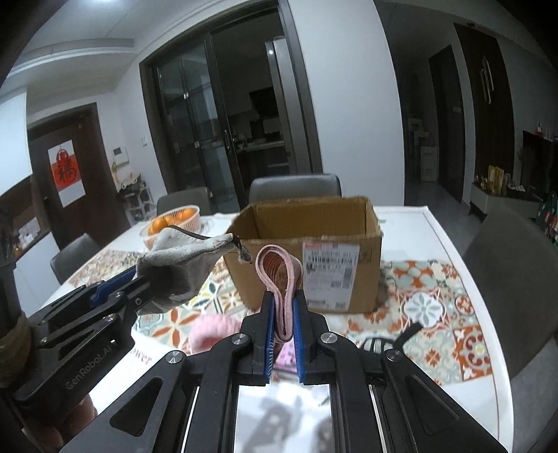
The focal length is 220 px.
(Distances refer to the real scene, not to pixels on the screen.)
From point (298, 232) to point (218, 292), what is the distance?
0.214m

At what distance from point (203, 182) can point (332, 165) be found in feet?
4.016

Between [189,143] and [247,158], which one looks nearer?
[189,143]

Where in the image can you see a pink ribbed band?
(277,276)

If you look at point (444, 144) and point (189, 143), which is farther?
point (444, 144)

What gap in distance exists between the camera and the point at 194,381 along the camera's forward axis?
6.0 cm

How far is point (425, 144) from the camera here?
2.725 meters

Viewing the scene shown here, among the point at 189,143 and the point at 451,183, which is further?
the point at 451,183

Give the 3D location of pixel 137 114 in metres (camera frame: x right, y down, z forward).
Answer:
(-1.491, -1.295, 1.563)

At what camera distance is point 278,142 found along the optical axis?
3.236m

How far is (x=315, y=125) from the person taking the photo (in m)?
1.291

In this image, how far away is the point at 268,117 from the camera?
3343 millimetres

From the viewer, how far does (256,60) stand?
8.744 ft

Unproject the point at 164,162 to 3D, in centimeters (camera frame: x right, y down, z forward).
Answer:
(-118.7, -78.2, 183.3)

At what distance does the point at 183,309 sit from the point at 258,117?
3.791m

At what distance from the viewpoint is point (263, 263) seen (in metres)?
0.138

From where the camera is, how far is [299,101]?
1.305m
